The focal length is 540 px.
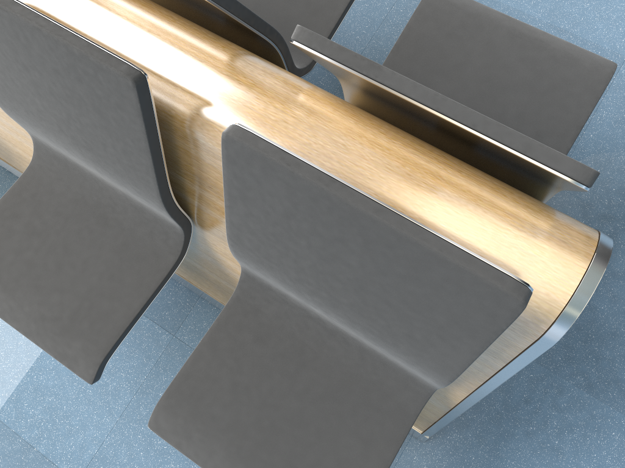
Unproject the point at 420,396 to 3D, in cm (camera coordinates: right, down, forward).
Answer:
(23, 34, 114)

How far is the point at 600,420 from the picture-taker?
145cm

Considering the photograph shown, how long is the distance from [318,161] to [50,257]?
795mm

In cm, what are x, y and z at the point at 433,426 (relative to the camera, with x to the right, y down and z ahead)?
(30, 48, 135)

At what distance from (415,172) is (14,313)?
1013 mm

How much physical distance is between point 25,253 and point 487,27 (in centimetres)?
126

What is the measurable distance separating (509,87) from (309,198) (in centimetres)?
76

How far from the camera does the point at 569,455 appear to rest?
4.72ft

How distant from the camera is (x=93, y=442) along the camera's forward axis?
159 centimetres

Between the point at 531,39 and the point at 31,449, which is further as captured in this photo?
the point at 31,449

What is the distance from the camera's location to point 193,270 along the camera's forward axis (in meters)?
1.53

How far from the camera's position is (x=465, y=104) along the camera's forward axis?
1.31m

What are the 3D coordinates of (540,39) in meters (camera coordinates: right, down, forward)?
(0.55, -0.47, 1.31)

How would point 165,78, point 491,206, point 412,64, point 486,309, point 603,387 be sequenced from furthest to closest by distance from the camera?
point 603,387, point 412,64, point 165,78, point 491,206, point 486,309

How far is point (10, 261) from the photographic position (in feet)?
4.31

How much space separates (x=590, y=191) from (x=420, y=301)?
1056 millimetres

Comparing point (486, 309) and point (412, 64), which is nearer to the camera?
point (486, 309)

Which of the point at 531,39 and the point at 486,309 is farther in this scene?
the point at 531,39

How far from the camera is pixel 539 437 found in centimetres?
146

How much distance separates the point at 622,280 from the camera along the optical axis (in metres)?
1.54

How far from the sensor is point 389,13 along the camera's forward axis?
72.2 inches

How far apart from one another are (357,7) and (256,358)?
1.27 meters

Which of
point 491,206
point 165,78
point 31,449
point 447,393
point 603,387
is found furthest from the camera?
point 31,449
